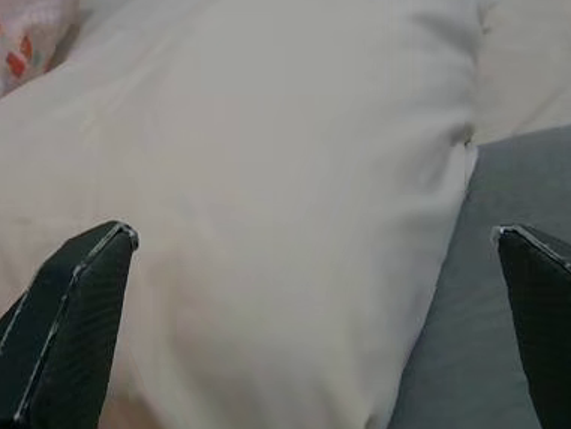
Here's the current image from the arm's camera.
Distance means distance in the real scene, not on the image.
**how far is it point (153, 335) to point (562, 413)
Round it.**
about 7 inches

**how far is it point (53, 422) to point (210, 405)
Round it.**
about 7 inches

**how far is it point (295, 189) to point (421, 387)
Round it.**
about 4 inches

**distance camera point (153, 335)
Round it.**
about 10 inches

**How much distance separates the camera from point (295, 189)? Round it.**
about 11 inches

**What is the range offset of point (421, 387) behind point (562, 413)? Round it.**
about 7 inches

